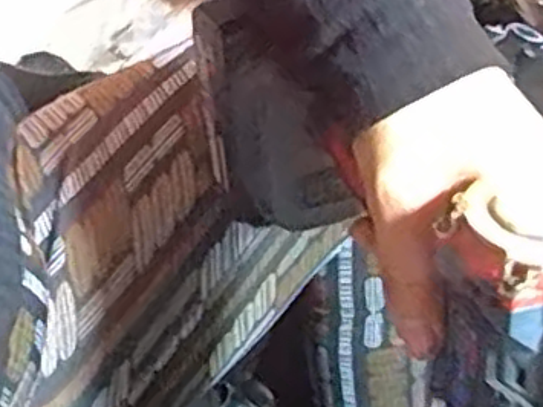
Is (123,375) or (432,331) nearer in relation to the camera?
(432,331)

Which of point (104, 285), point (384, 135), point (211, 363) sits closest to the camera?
point (384, 135)

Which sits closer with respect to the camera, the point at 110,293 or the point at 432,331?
the point at 432,331

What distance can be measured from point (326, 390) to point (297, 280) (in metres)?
0.106

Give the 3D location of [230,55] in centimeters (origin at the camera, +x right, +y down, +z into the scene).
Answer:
(-1.8, -6.4, 39.1)

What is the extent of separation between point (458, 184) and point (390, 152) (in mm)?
24

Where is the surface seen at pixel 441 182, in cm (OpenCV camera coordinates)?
(5.6, -0.7, 29.4)

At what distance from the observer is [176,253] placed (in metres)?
0.510

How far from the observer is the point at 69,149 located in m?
0.512

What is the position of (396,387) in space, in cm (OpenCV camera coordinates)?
(8.8, 12.8, 62.7)

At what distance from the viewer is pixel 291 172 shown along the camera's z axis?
1.279 feet

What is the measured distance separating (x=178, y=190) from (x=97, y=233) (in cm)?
5.3

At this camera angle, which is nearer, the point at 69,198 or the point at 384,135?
the point at 384,135

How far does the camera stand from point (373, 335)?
2.017ft

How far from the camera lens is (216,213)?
0.519 m

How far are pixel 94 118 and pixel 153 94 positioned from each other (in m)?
0.038

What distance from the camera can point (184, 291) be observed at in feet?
1.686

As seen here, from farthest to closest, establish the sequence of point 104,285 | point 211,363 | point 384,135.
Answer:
point 211,363
point 104,285
point 384,135

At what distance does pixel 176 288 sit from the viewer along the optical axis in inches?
20.10

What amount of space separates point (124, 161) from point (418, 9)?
0.253 m

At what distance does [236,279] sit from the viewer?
0.532 m

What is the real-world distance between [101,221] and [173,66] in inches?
4.46

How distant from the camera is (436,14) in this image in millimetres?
305
